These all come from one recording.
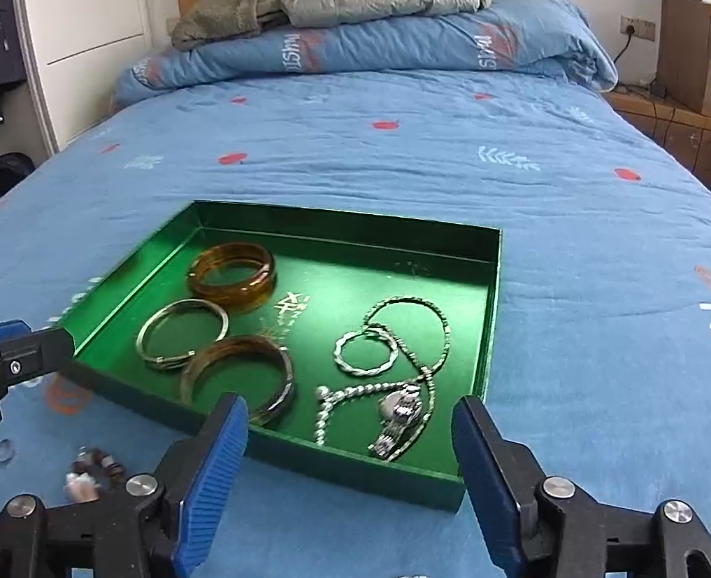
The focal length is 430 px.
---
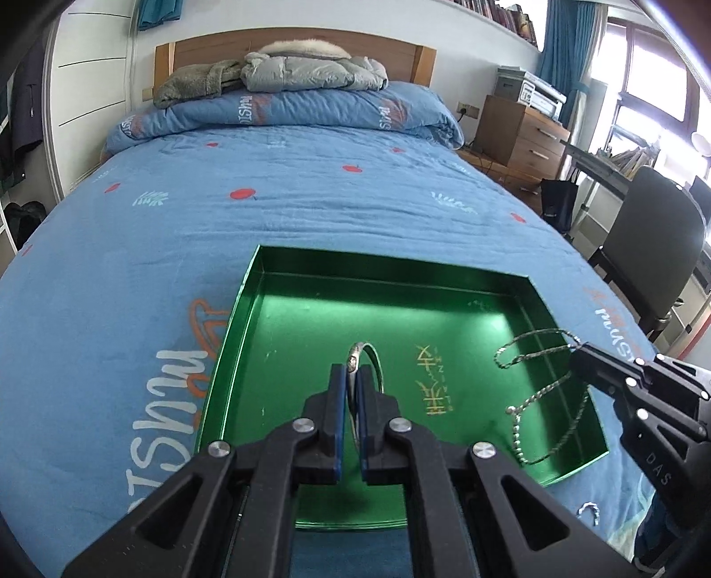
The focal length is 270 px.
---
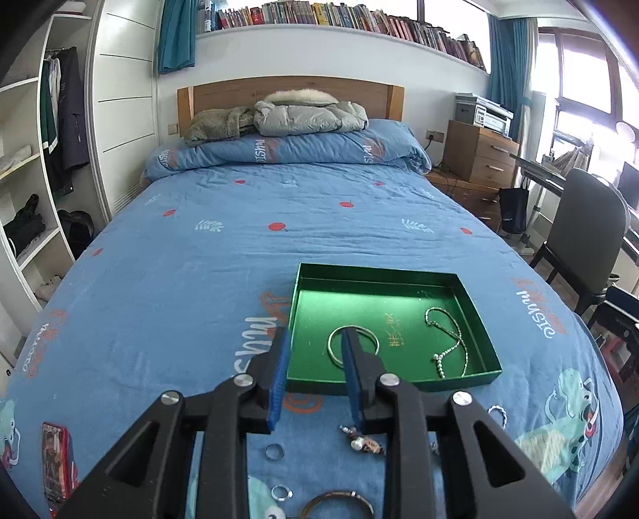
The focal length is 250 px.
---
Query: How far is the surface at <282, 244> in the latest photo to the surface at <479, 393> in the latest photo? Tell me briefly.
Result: Around 0.463 m.
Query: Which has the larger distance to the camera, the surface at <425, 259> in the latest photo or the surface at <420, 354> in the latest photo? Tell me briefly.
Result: The surface at <425, 259> in the latest photo is farther.
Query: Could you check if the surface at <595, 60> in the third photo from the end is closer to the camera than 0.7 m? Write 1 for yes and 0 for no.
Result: 0
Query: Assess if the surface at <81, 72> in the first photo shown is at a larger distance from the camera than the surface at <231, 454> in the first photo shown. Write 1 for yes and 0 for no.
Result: 1
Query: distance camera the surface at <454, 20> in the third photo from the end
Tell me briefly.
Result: Roughly 1.025 m.
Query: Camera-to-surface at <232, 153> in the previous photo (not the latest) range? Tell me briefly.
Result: About 0.552 m from the camera.
